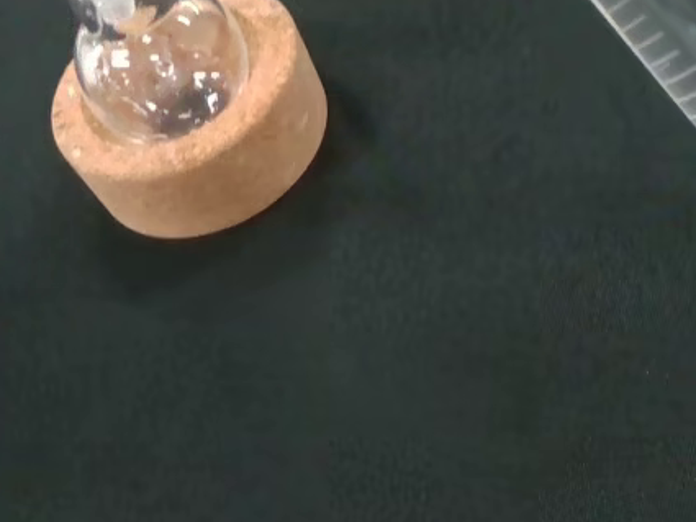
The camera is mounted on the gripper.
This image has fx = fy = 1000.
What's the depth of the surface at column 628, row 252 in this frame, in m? 0.252
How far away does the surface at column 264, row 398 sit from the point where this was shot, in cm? 26.0
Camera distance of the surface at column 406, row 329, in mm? 259
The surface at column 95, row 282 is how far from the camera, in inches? 11.9
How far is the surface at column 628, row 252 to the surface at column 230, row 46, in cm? 12.6
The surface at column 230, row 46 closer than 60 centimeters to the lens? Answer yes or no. Yes.
